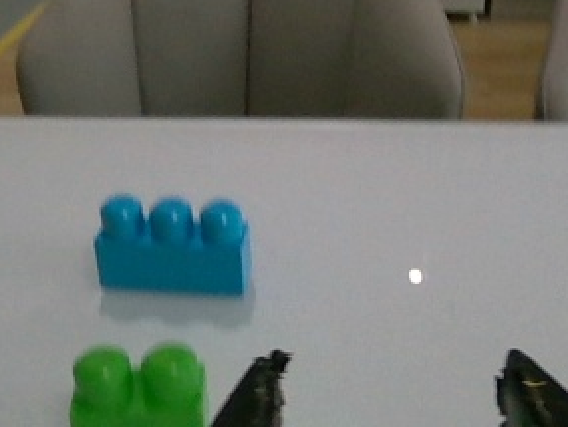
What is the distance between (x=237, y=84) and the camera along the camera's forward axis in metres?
0.895

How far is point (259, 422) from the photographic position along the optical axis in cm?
8.5

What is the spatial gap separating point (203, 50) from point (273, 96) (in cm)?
9.2

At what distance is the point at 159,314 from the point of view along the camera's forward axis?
0.511 m

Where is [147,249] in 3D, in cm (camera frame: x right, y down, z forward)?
(-8.6, 2.2, 50.5)

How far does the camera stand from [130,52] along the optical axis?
2.906 ft

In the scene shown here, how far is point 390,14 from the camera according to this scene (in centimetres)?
81.2

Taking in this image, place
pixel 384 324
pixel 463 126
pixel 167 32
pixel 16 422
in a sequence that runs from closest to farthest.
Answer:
1. pixel 16 422
2. pixel 384 324
3. pixel 463 126
4. pixel 167 32

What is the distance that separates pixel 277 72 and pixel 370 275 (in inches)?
15.40

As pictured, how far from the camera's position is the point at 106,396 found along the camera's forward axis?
385 millimetres

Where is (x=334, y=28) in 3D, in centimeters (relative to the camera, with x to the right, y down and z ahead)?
(5.4, -19.8, 84.3)

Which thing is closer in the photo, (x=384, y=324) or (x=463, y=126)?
(x=384, y=324)

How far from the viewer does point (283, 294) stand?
529 millimetres

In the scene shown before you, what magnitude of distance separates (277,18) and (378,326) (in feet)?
1.504

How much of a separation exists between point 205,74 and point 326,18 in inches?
5.99

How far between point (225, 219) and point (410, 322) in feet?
0.438

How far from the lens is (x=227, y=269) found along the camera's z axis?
0.511m

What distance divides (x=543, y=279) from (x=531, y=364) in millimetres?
471

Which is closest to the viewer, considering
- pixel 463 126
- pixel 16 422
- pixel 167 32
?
pixel 16 422

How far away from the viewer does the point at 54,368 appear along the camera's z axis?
1.542 feet

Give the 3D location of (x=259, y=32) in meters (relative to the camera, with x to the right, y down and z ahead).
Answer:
(-0.027, -0.199, 0.866)

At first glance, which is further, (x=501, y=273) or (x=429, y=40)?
(x=429, y=40)

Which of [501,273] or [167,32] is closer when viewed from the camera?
[501,273]
